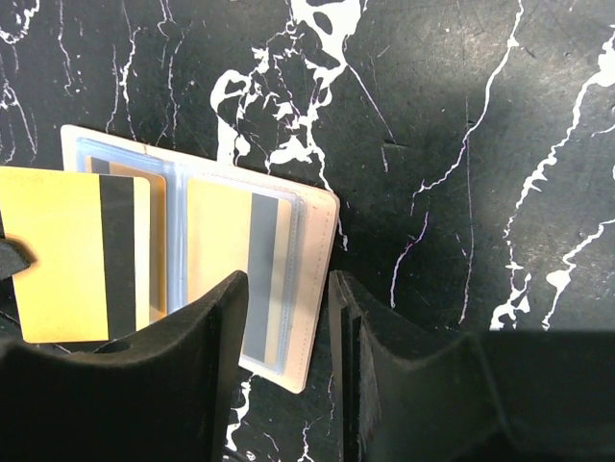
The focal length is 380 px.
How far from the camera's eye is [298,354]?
18.1cm

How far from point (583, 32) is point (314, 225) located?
0.360 ft

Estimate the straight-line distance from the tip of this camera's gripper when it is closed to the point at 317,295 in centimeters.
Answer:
2.6

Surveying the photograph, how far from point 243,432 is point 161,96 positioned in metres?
0.192

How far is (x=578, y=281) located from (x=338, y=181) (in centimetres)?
9.4

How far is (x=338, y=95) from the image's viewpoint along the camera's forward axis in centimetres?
14.4

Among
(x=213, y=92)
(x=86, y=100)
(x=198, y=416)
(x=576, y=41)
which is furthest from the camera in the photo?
(x=86, y=100)

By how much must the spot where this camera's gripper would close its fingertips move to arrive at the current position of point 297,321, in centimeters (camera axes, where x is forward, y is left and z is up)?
(2.8, -0.3, -2.4)

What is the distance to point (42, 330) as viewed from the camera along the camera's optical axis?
171mm

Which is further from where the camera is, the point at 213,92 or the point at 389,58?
the point at 213,92

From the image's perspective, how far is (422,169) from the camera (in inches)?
5.55

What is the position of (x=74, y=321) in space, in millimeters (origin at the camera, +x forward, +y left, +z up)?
(174, 109, -41)

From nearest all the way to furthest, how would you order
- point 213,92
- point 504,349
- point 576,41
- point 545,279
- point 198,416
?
point 504,349 < point 198,416 < point 576,41 < point 545,279 < point 213,92

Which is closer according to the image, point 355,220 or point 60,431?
point 60,431

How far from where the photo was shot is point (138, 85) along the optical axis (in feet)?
0.583

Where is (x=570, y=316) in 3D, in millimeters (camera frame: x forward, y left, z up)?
(137, -96, -30)

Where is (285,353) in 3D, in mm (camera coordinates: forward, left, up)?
(184, 11, -58)

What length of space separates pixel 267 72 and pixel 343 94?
0.033 m

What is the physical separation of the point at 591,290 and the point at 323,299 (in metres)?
0.102

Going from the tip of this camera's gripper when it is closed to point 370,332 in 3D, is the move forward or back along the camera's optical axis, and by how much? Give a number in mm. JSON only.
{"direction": "back", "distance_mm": 67}

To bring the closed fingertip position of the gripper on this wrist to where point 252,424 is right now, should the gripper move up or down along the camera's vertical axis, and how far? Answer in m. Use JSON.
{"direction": "down", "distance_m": 0.094}

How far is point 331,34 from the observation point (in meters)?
0.139

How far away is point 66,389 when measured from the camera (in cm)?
3.7

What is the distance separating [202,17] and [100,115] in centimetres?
7.8

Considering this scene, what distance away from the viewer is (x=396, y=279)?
0.518 feet

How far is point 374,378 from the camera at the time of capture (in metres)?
0.063
